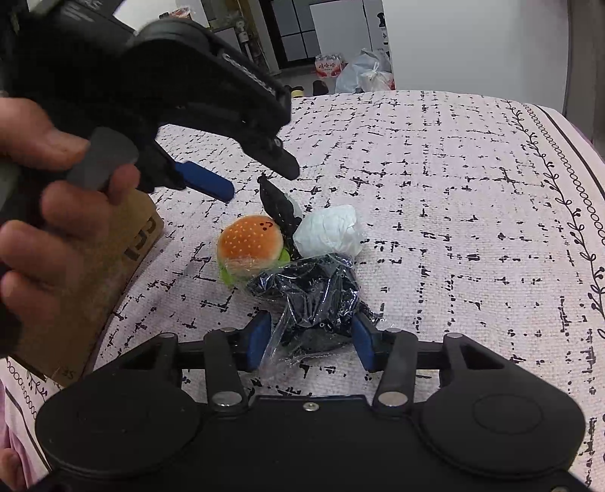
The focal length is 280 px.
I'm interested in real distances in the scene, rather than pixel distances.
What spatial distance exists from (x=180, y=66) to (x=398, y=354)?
129 mm

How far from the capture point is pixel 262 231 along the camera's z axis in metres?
0.20

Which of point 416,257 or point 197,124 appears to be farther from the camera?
point 416,257

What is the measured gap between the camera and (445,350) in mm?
81

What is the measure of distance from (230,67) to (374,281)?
0.15m

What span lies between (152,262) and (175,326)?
9.1cm

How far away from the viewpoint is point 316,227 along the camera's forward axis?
7.15 inches

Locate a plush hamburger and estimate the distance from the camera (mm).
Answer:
[250,242], 192 mm

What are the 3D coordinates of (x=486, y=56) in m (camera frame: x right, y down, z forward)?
(0.806, -0.884, 0.873)

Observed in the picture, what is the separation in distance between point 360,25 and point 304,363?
265.5 cm

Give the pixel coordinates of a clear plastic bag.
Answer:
(316,293)

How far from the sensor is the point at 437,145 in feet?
0.93

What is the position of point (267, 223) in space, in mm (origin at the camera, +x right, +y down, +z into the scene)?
(-31, -18, 200)

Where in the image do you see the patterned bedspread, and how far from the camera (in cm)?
(435,197), 23.1 cm

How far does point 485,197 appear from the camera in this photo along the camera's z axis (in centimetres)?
21.5

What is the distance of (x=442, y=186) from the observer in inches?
9.38

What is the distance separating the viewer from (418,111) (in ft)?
1.15

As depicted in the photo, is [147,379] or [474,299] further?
[474,299]

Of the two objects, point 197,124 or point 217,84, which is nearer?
point 217,84

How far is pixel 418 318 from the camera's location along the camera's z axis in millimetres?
160
